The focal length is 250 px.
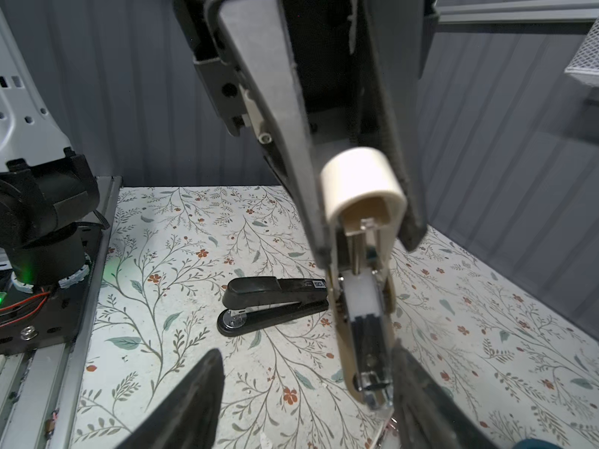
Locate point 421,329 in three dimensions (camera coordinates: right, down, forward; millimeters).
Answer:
(181, 145, 370)

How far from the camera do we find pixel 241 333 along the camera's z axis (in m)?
0.313

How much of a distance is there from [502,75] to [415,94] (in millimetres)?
686

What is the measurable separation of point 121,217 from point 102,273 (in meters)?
0.137

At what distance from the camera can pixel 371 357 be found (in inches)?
3.57

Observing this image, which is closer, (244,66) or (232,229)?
(244,66)

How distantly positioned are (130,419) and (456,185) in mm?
749

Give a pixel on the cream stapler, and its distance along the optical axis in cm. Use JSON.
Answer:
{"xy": [363, 182], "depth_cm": 6.2}

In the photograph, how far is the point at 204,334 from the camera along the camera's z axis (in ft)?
1.005

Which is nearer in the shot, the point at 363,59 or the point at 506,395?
the point at 363,59

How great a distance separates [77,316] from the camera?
289 mm

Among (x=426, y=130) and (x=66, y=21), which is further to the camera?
(x=426, y=130)

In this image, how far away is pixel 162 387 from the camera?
0.253 metres

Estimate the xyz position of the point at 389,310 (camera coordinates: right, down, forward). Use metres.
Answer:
(0.037, 0.033, 0.102)

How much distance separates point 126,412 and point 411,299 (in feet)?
1.288

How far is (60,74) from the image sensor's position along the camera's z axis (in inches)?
18.59

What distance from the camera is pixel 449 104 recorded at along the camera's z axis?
64.9 centimetres

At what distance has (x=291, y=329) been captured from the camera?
0.334 metres
